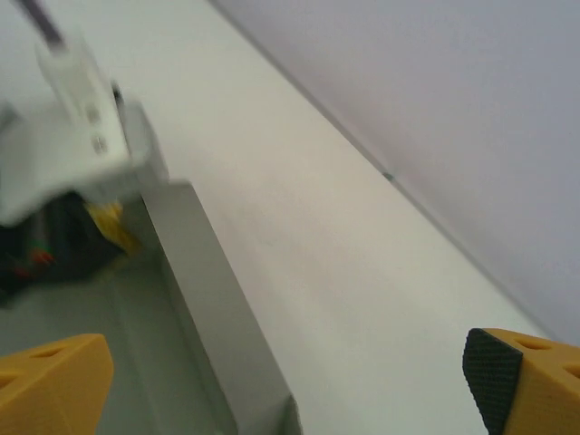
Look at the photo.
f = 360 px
**How far is the paper box @ x=195, y=290 from me, looking through this camera, in cm?**
19.1 cm

**Which one is farther, camera-wise: the spot at pixel x=456, y=125 or the spot at pixel x=389, y=400?**
The spot at pixel x=456, y=125

**distance camera the spot at pixel x=24, y=255
Measure in cm.**
16.2 cm

**How far are the spot at pixel x=389, y=400 and the paper box @ x=195, y=290 from each other, in cm?**
24.1 cm

